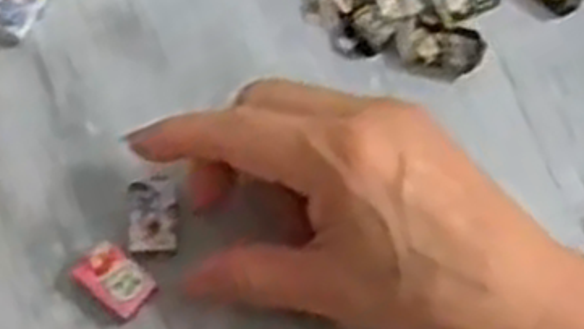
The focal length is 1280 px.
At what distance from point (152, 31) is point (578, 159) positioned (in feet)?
0.541

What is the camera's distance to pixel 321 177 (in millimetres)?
395

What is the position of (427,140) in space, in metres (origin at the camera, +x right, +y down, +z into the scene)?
(0.043, -0.008, 0.403)

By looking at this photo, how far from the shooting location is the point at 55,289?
44.6 centimetres

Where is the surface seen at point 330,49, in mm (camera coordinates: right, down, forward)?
(14, -43, 475)

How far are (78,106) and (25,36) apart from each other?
0.033 meters

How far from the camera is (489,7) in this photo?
47.5cm

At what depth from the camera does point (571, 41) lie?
1.564 feet

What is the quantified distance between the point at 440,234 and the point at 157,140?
103 mm

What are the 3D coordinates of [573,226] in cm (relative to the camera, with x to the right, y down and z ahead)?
(10.2, 2.2, 46.2)

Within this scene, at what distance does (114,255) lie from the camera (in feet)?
1.452

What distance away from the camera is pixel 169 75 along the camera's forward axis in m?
0.472

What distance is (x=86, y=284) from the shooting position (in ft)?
1.442

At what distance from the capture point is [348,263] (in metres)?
0.400

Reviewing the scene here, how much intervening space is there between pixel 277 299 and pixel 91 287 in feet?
0.219

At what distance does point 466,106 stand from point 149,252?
5.05 inches

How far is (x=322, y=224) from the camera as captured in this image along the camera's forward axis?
0.404 metres

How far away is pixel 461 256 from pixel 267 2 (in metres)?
0.145
